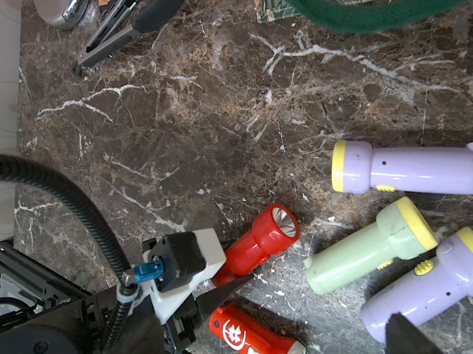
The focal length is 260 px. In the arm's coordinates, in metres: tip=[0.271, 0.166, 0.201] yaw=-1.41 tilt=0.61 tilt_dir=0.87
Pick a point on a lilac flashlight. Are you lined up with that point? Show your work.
Lilac flashlight: pixel (429, 170)
Going straight down, the gripper lands at: (347, 237)
Gap right in the image ≈ 0.066 m
Gap up in the image ≈ 0.060 m
Image right, in the arm's axes = (cos(yaw), sin(yaw)) = (cos(-1.41), sin(-1.41)) = (0.160, -0.987)
Image up, in the arm's axes = (-sin(yaw), cos(yaw)) = (0.987, 0.160)
Move = gap right × image right + gap up × image up = 0.066 × (0.160, -0.987) + 0.060 × (0.987, 0.160) = (0.070, -0.056) m
Target = tip + move = (0.271, 0.166) + (0.070, -0.056) = (0.341, 0.110) m
Length of the move = √(0.070² + (-0.056)²) = 0.090 m
Lined up (within 0.02 m)? 0.090 ≥ 0.02, so no
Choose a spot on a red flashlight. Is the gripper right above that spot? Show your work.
Red flashlight: pixel (274, 232)
Going straight down, the gripper lands at: (347, 237)
Gap right in the image ≈ -0.069 m
Gap up in the image ≈ 0.002 m
Image right, in the arm's axes = (cos(yaw), sin(yaw)) = (cos(-1.41), sin(-1.41)) = (0.160, -0.987)
Image up, in the arm's axes = (-sin(yaw), cos(yaw)) = (0.987, 0.160)
Move = gap right × image right + gap up × image up = -0.069 × (0.160, -0.987) + 0.002 × (0.987, 0.160) = (-0.009, 0.068) m
Target = tip + move = (0.271, 0.166) + (-0.009, 0.068) = (0.262, 0.234) m
Length of the move = √((-0.009)² + 0.068²) = 0.069 m
Lined up (within 0.02 m)? 0.069 ≥ 0.02, so no
